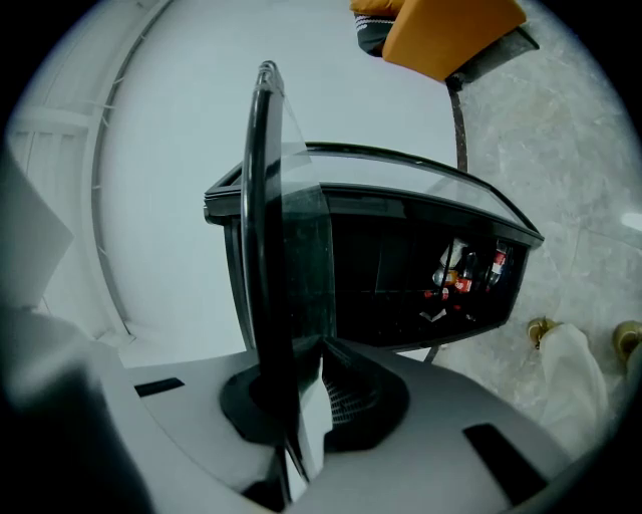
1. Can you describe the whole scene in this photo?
A wide fisheye view looks down on a black-framed cabinet with glass panels, which holds a few bottles and other small items in one corner. The floor is part plain white and part grey marble-look, with an orange piece of furniture or box near the top. Part of the gripper fills the bottom of the view, and someone's light-coloured clothing and footwear show at the lower right.
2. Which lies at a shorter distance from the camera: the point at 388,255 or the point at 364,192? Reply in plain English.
Between the point at 388,255 and the point at 364,192, the one that comes first in depth is the point at 364,192.
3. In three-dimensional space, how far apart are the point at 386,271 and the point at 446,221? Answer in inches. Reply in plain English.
The segment joining the point at 386,271 and the point at 446,221 has a length of 15 inches.
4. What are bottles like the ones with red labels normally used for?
Holding drinks
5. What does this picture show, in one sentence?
It shows a gripper-mounted camera's view of an open black chest or cabinet with glass panels and some bottles inside.
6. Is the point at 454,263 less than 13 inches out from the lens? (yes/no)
no
